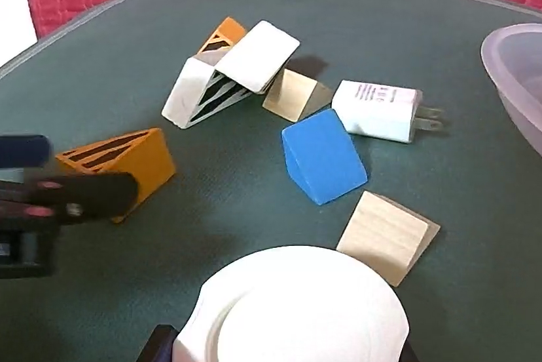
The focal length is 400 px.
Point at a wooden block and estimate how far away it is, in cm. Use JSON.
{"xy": [387, 237], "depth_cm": 14.9}
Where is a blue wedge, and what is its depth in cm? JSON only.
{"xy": [325, 164], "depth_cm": 18.1}
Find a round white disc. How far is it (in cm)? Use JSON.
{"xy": [290, 353], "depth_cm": 10.4}
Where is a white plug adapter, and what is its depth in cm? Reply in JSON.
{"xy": [380, 110], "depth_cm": 19.4}
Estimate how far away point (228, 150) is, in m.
0.215
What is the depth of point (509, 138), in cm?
20.3
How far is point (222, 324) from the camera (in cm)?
11.1
